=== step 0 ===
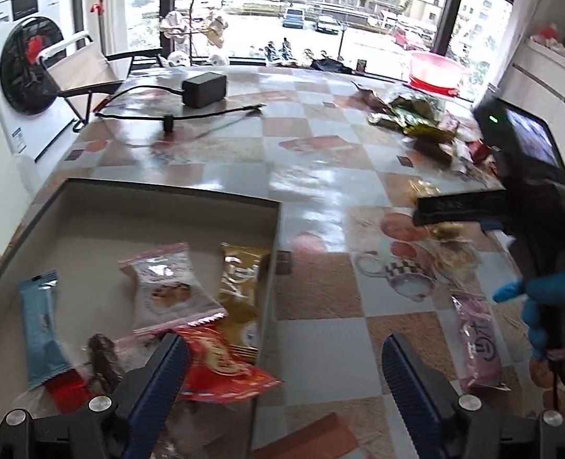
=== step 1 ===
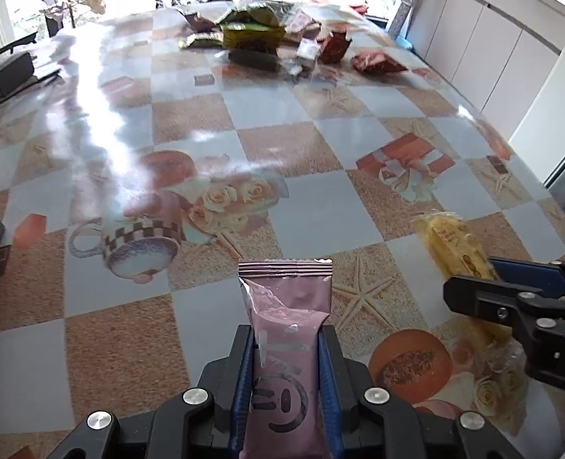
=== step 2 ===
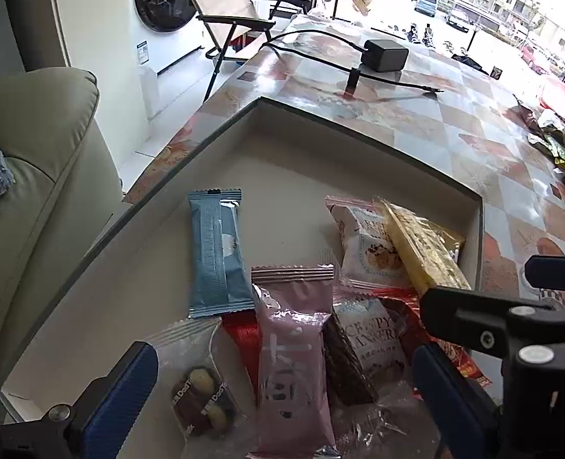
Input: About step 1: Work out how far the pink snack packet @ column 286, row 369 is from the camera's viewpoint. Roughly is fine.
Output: approx. 10 centimetres
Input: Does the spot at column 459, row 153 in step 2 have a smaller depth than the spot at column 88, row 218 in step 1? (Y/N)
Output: N
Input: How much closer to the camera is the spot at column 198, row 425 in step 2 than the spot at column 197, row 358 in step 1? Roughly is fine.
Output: 2 centimetres
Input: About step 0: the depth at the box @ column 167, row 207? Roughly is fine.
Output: approx. 26 centimetres
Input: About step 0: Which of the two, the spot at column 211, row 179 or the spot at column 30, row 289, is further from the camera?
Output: the spot at column 211, row 179
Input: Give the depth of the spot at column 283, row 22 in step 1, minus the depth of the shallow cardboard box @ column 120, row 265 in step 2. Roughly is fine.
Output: 23 centimetres
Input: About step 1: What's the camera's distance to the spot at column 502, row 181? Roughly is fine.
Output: approx. 25 centimetres
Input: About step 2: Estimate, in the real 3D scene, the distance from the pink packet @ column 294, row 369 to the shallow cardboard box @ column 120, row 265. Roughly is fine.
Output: approx. 12 centimetres
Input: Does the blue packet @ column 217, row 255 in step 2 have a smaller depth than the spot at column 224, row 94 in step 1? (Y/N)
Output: Y
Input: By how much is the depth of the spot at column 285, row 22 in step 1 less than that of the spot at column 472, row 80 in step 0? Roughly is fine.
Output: 142 centimetres
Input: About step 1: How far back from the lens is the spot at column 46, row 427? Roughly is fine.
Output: approx. 10 centimetres
